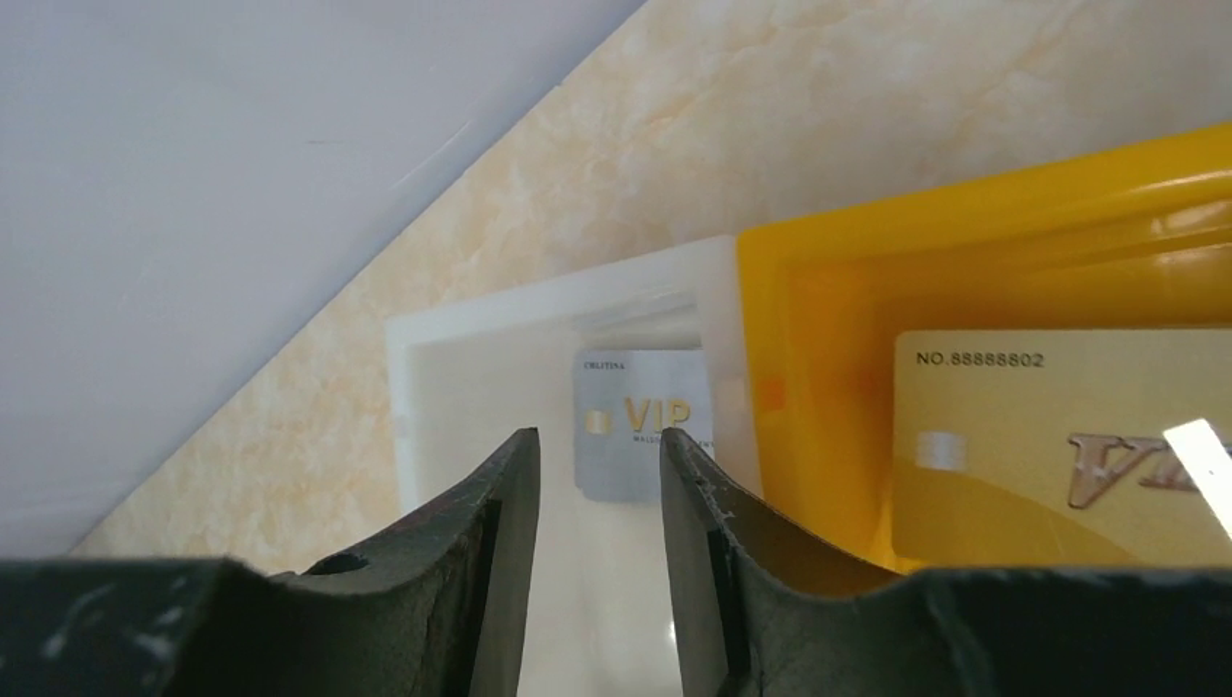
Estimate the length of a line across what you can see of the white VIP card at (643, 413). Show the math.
True span: about 5.6 cm
Edge pixels: (643, 350), (643, 501)
Span in pixels = 501 - 350 = 151 px
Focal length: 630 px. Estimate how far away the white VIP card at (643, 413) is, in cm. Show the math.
Distance from the camera = focal length * true span / span in pixels = 630 * 5.6 / 151 = 23.4 cm
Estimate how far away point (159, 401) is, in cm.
41.1
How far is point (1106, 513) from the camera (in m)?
0.126
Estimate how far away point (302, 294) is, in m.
0.358
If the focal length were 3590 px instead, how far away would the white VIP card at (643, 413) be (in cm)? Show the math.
Distance from the camera = focal length * true span / span in pixels = 3590 * 5.6 / 151 = 133.1 cm
